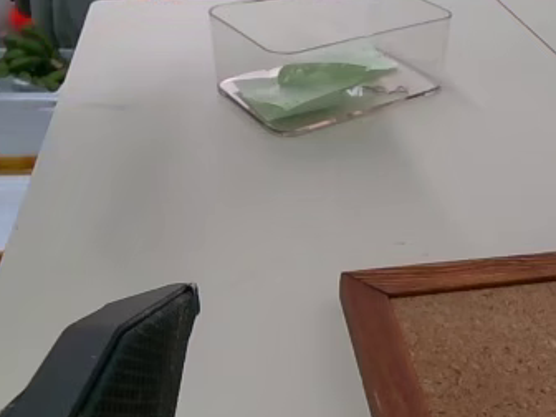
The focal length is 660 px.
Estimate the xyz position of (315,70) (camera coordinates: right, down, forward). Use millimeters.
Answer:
(27, -96, 459)

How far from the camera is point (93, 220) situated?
360 mm

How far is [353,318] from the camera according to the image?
0.27 metres

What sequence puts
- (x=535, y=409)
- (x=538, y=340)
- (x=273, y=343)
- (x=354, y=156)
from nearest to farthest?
(x=535, y=409), (x=538, y=340), (x=273, y=343), (x=354, y=156)

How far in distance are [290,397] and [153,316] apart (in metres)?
0.17

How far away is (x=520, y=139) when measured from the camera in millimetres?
421

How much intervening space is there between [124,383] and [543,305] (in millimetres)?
235

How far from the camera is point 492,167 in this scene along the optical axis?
394mm

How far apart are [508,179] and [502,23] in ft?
0.93

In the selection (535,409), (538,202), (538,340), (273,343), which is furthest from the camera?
(538,202)

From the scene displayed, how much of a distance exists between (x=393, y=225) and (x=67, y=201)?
0.594 feet

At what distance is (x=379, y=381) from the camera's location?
0.24m

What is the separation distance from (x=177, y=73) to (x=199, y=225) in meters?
0.20

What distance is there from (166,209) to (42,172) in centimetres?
8.8

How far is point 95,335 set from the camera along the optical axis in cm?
7.9

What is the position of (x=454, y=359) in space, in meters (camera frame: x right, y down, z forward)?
(0.068, 0.059, 0.245)

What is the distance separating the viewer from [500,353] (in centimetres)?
24.7

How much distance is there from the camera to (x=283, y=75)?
1.510 ft

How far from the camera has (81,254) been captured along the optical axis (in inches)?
13.24

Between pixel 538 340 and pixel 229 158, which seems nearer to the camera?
pixel 538 340

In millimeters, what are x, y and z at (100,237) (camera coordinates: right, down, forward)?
(-91, 15, 348)

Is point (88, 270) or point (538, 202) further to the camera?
point (538, 202)
